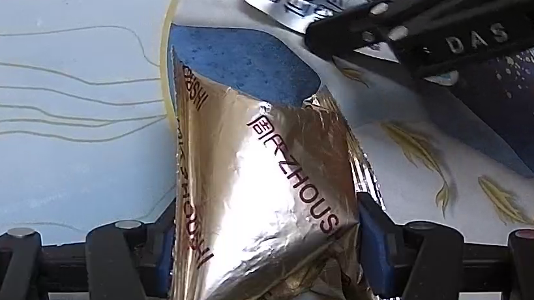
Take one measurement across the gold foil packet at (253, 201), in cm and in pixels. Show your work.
Real span ≈ 4.8 cm
Opposite edges: (177, 200), (357, 204)
Span in the image = sqrt((357 - 177)^2 + (204 - 200)^2) = 180 px
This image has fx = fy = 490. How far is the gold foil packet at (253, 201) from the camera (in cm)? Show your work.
Distance from the camera = focal length * real span / span in the image = 490 * 4.8 / 180 = 13.1 cm
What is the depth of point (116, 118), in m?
0.181
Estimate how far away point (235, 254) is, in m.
0.111
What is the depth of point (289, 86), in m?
0.218
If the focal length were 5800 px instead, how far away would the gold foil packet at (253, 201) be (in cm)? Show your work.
Distance from the camera = focal length * real span / span in the image = 5800 * 4.8 / 180 = 154.7 cm
